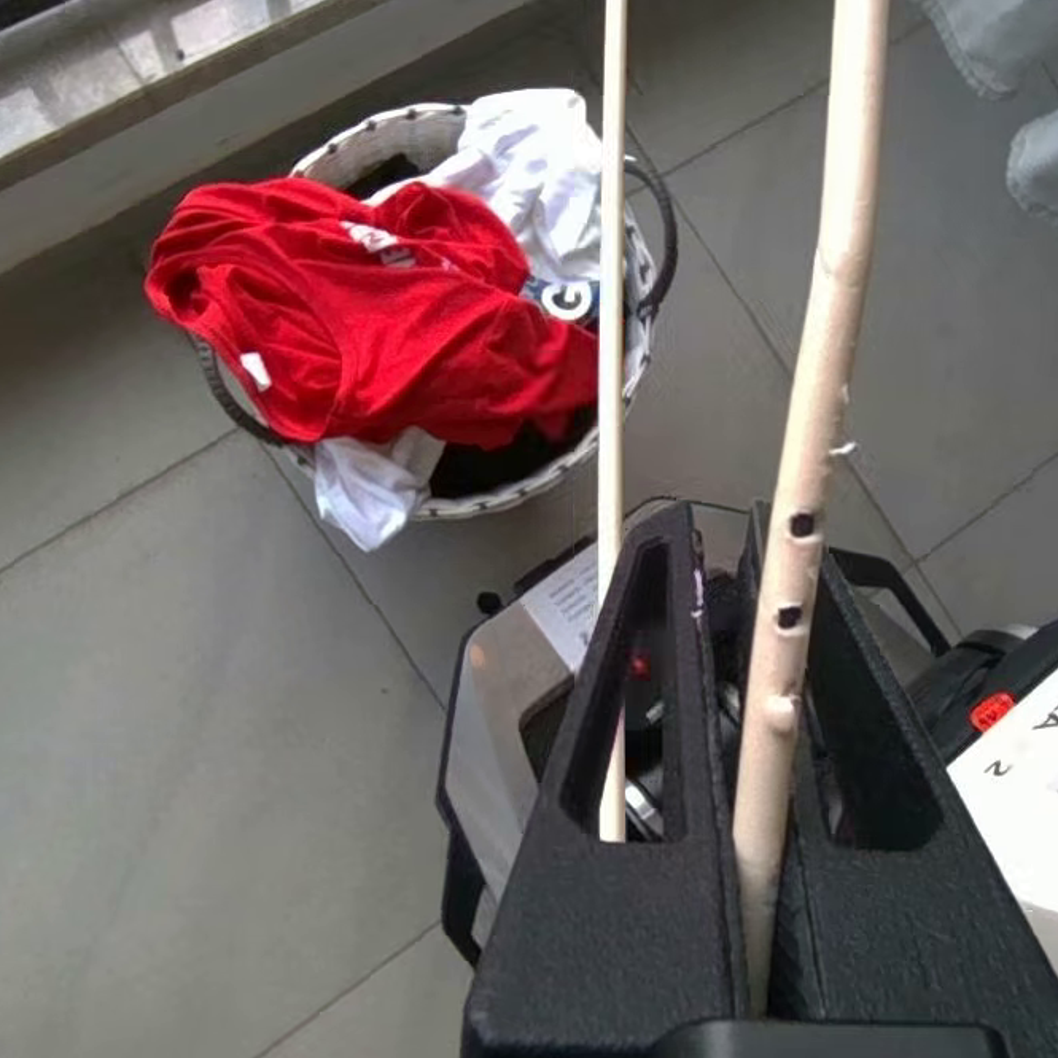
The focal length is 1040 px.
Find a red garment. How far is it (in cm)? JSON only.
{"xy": [339, 285], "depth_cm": 84.3}
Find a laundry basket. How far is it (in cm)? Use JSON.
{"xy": [416, 131], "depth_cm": 92.4}
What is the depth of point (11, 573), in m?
1.12
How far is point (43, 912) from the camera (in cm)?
112.2
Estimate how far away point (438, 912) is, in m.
1.23
